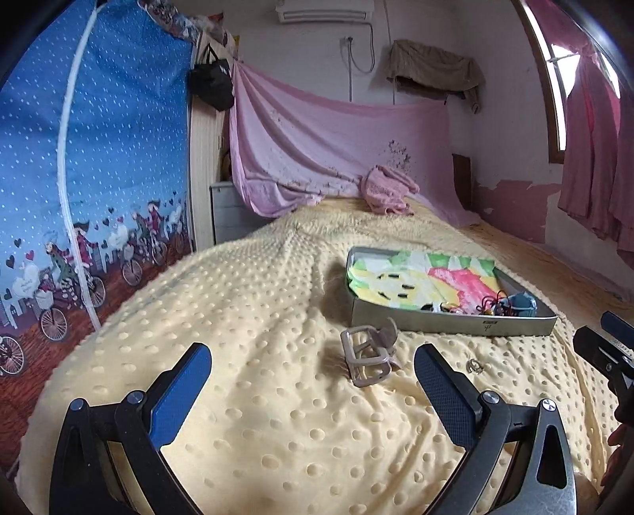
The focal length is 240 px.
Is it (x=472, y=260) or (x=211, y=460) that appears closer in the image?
(x=211, y=460)

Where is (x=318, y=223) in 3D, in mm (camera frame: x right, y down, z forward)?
(20, -189, 854)

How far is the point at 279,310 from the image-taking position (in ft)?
0.96

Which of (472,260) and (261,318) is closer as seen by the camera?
(261,318)

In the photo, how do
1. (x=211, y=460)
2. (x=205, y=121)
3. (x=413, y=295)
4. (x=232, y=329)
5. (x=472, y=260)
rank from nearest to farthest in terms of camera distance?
(x=211, y=460) → (x=232, y=329) → (x=413, y=295) → (x=472, y=260) → (x=205, y=121)

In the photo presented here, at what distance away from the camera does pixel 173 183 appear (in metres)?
0.88

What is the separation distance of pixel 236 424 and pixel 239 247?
1.453 feet

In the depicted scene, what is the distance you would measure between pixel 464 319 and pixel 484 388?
9.1cm

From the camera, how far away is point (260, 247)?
0.53 m

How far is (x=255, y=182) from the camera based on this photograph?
52.57 inches

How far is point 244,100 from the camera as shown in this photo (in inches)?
53.47

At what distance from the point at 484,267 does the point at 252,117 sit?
5.390 feet

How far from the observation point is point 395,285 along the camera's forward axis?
395mm

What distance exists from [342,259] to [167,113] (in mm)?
967

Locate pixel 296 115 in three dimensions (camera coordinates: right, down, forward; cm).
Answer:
(-11.6, -115.3, 146.8)

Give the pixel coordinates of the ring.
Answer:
[474,365]

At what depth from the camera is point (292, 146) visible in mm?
1437

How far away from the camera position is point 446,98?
4.466 ft
